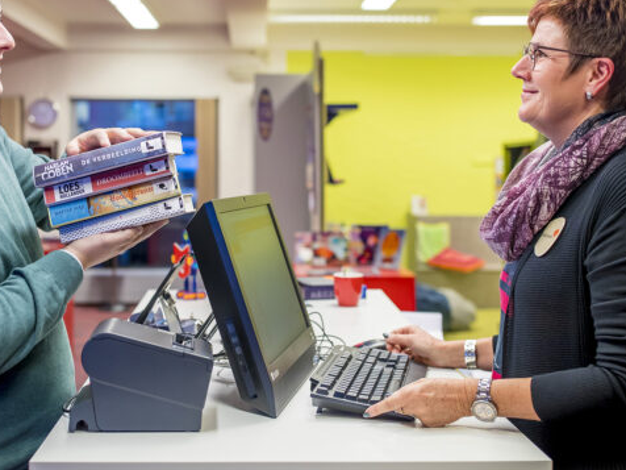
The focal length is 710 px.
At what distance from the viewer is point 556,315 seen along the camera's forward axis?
49.7 inches

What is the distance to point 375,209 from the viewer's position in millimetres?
8594

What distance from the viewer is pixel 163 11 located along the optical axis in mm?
7298

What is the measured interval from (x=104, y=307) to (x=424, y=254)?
3.61 metres

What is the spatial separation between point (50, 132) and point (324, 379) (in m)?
7.42

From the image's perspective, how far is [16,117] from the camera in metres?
7.82

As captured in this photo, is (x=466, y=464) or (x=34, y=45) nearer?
(x=466, y=464)

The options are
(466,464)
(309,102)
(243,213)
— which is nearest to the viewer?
(466,464)

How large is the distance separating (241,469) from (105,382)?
27cm

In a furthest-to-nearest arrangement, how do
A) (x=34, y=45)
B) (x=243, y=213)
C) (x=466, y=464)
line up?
(x=34, y=45)
(x=243, y=213)
(x=466, y=464)

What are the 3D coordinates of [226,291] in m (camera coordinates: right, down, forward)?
(-0.15, 0.10, 1.19)

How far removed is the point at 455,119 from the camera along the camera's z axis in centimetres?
862

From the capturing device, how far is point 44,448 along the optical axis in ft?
3.60

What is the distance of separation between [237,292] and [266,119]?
194 inches

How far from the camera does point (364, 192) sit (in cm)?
857

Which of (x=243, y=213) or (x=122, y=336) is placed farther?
(x=243, y=213)

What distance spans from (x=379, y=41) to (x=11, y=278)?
7.83 metres

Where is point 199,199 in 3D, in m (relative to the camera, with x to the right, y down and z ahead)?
(-1.34, -0.42, 8.25)

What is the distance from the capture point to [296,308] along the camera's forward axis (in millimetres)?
1599

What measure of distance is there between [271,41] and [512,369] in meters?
7.46

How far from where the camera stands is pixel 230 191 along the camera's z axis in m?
8.30

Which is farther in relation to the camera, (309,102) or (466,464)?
(309,102)

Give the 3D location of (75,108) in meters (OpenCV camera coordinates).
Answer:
(-2.83, -1.50, 8.25)
